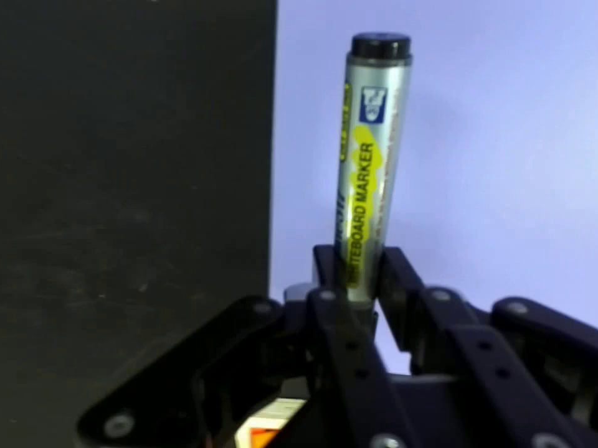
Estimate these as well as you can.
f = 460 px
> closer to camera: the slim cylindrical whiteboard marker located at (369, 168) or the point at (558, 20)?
the slim cylindrical whiteboard marker located at (369, 168)
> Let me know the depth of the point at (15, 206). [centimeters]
24.8 cm
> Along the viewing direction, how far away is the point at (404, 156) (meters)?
0.214 m
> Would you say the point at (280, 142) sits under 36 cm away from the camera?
yes
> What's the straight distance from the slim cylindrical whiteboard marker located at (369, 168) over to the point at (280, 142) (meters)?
0.085 m
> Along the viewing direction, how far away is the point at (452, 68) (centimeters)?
19.1 cm
